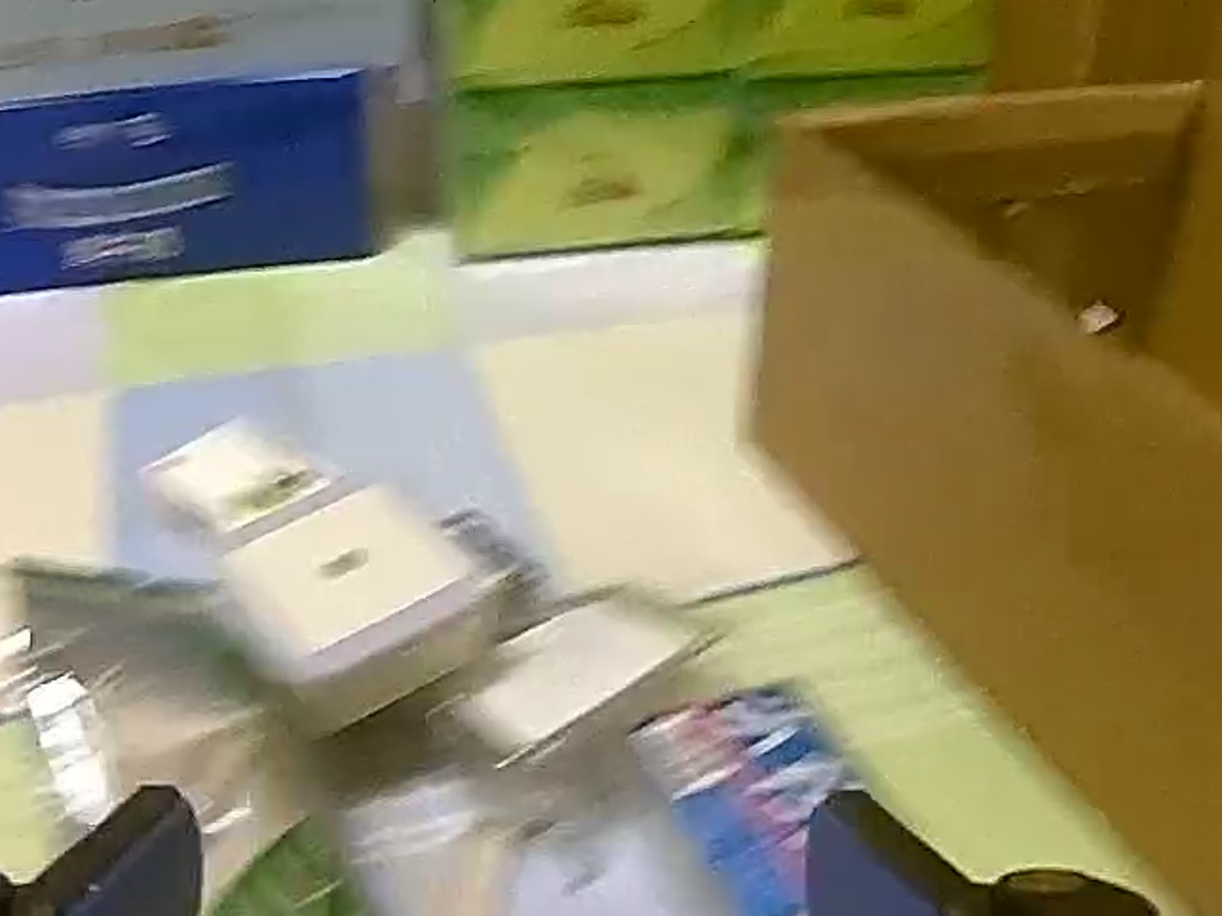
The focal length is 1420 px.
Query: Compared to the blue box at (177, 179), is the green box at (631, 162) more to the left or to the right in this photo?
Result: right
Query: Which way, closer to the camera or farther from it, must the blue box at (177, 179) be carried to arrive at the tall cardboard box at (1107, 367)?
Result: closer
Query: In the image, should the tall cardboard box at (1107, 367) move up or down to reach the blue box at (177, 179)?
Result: up
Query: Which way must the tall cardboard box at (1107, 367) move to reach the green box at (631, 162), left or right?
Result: left
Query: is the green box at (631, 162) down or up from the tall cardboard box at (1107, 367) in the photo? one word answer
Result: up
